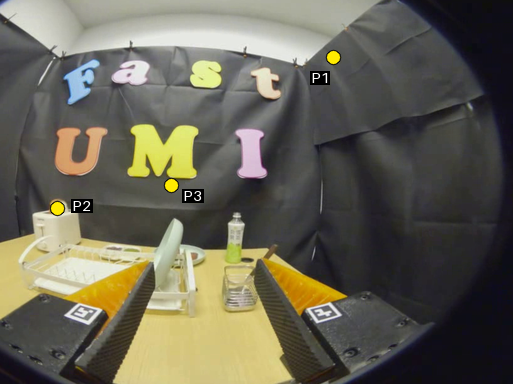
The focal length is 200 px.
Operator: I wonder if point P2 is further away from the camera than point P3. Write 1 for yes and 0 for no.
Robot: 0
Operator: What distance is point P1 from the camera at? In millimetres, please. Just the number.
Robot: 923
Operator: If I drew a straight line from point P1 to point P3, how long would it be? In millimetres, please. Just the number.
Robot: 1327
